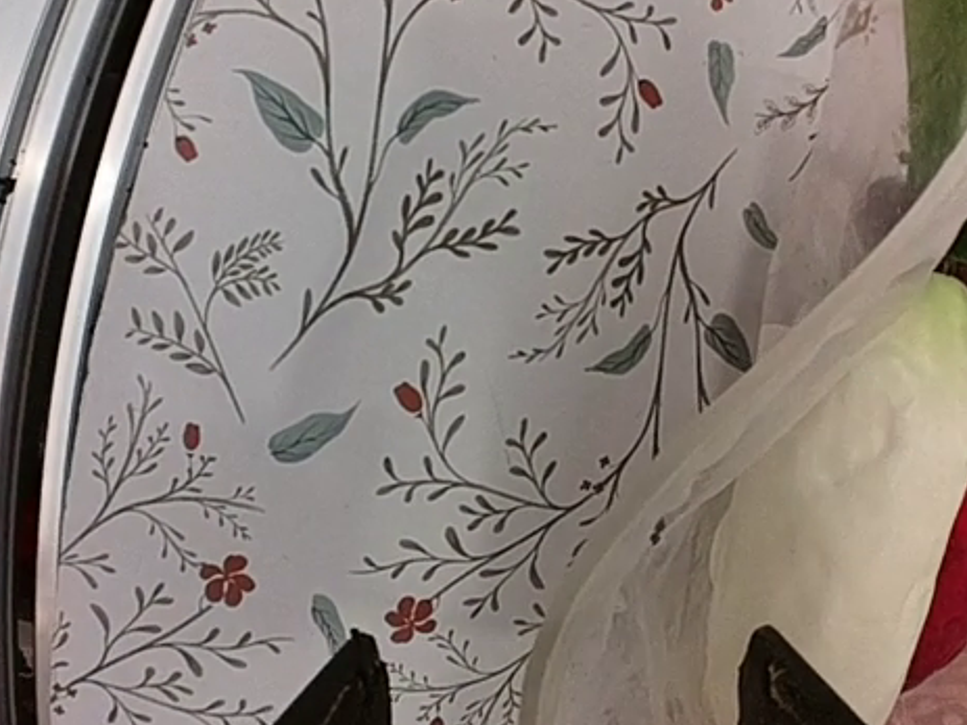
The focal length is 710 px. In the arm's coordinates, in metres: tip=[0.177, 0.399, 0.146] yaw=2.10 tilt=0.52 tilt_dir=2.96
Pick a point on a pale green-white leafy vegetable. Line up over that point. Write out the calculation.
Pale green-white leafy vegetable: at (830, 544)
Going straight down, the gripper lands at: (410, 449)
Gap right in the picture: about 0.060 m
Gap up in the picture: about 0.003 m
Picture right, in the arm's axes = (cos(yaw), sin(yaw)) = (cos(2.10), sin(2.10)) = (-0.505, 0.863)
Picture up, in the arm's axes = (-sin(yaw), cos(yaw)) = (-0.863, -0.505)
Move = gap right * picture right + gap up * picture up = 0.060 * (-0.505, 0.863) + 0.003 * (-0.863, -0.505) = (-0.033, 0.050) m
New position = tip + move = (0.177, 0.399) + (-0.033, 0.050) = (0.144, 0.449) m
Distance to move = sqrt((-0.033)^2 + 0.050^2) = 0.060 m
Already lined up (within 0.02 m)? 0.060 >= 0.02, so no
